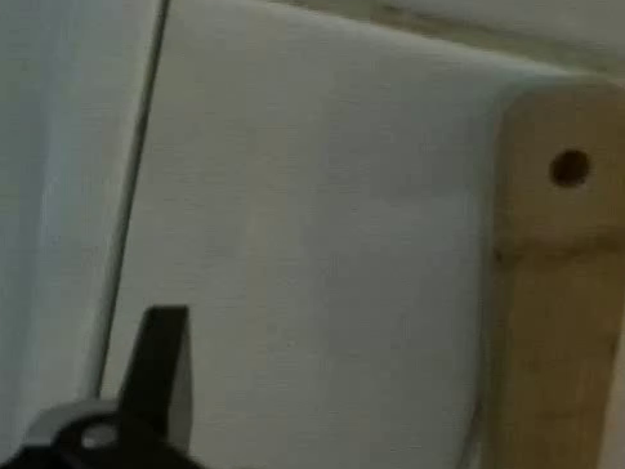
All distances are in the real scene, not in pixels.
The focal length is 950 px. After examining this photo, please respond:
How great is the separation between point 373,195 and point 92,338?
0.067 metres

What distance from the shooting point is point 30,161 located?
0.189 m

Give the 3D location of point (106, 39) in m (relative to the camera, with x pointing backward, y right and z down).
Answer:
(-0.177, -0.039, -0.037)

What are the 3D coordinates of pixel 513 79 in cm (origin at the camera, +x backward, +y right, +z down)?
(-17.9, 3.8, -2.9)

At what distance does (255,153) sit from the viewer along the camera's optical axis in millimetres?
185

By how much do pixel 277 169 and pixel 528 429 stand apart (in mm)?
76

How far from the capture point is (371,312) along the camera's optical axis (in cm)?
19.7

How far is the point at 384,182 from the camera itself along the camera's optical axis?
187 mm

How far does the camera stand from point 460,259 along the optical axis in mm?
192

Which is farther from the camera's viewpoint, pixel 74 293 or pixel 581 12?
pixel 74 293

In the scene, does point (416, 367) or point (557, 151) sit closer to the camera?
point (557, 151)

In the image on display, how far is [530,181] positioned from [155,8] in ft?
0.251

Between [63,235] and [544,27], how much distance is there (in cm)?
10.2

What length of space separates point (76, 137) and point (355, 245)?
0.195ft

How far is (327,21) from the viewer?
17.5cm

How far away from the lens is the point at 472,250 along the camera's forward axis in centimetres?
19.2

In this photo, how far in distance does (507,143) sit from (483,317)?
0.040 metres

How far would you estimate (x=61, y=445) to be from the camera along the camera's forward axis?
11.2cm

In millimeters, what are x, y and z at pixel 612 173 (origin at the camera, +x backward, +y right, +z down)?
(-176, 55, -11)

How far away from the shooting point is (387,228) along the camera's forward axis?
19.0 cm

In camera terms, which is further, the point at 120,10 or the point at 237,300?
the point at 237,300
